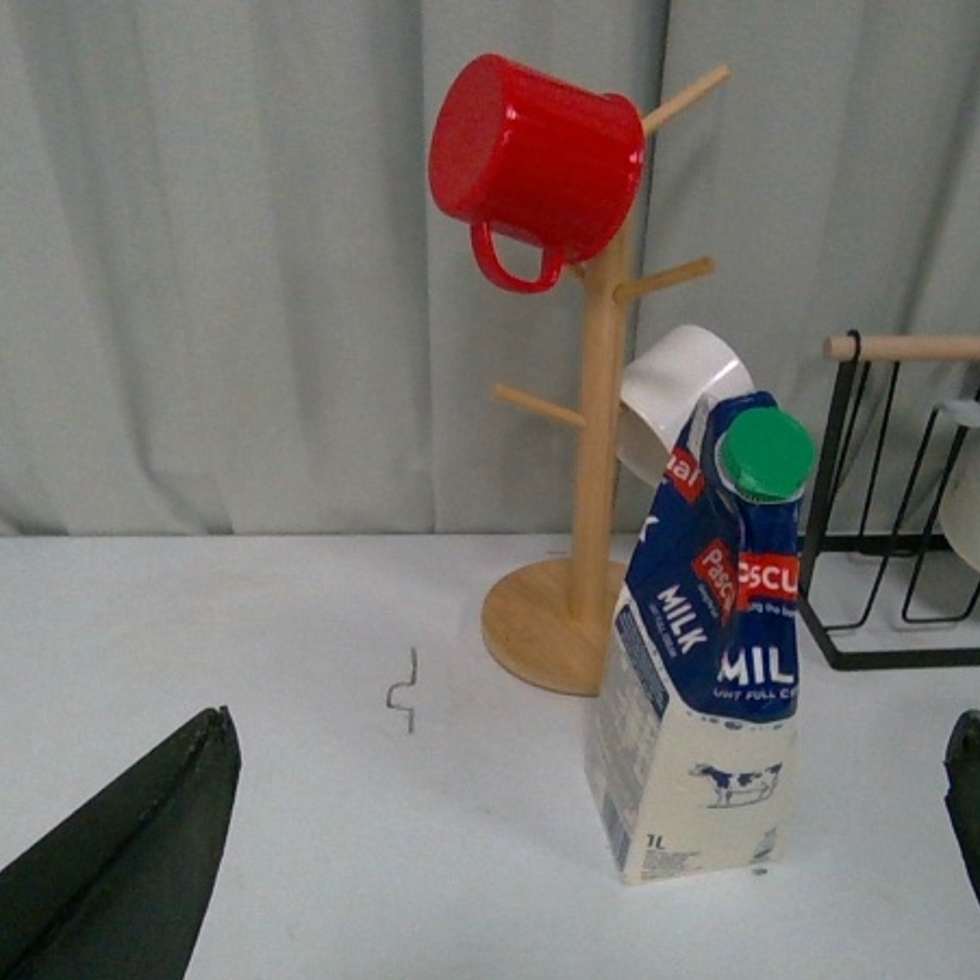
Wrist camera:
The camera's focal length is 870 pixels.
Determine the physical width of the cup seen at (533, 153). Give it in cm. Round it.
9

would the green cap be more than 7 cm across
No.

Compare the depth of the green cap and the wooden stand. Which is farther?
wooden stand

